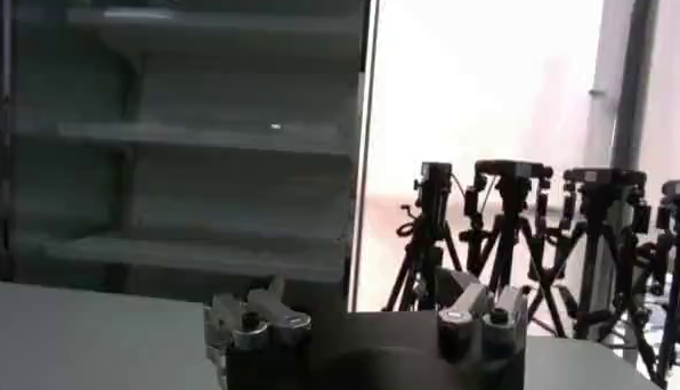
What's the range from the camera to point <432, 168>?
1.10 meters
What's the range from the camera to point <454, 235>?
1.44 meters
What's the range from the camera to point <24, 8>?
1.06 meters
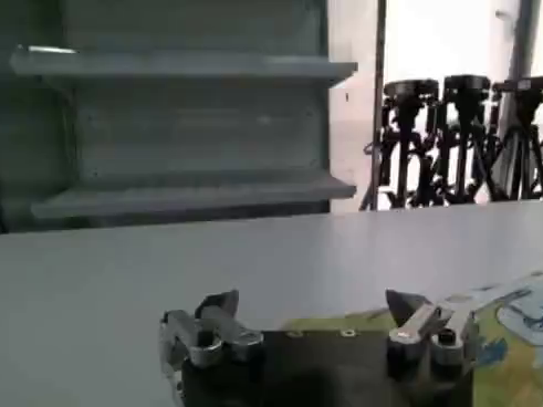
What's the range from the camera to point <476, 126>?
1.33 meters
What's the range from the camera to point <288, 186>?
1.16 meters
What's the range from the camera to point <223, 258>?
0.44 meters
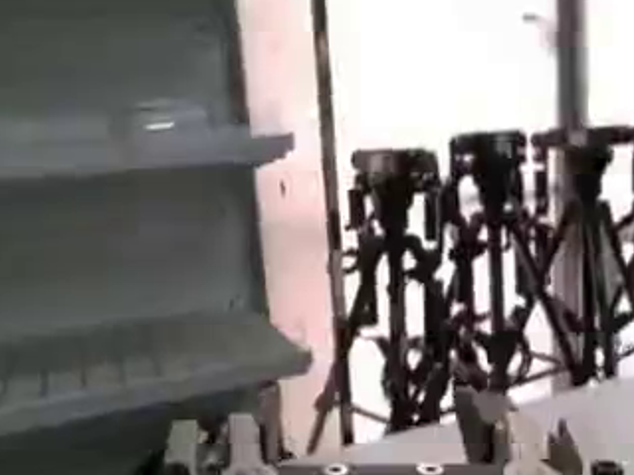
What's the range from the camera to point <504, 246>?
1.43 meters
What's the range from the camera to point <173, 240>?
1.36 meters
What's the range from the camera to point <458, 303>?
1.37 meters
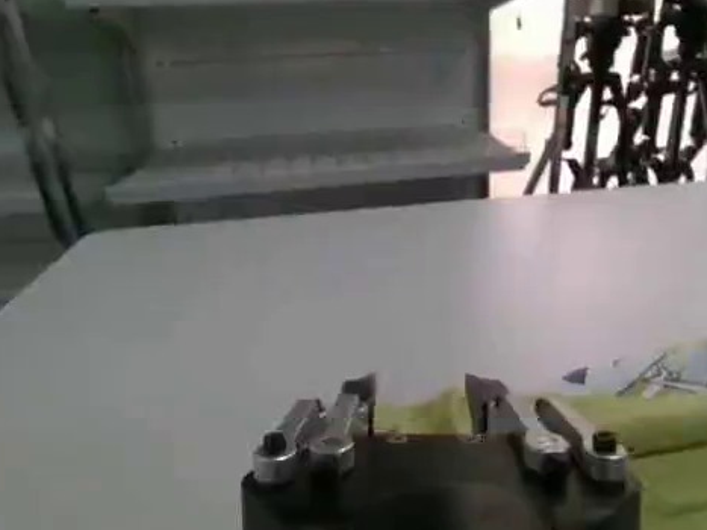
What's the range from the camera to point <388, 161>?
1.11 meters
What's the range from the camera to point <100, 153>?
1.10 meters
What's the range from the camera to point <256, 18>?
1.27 meters
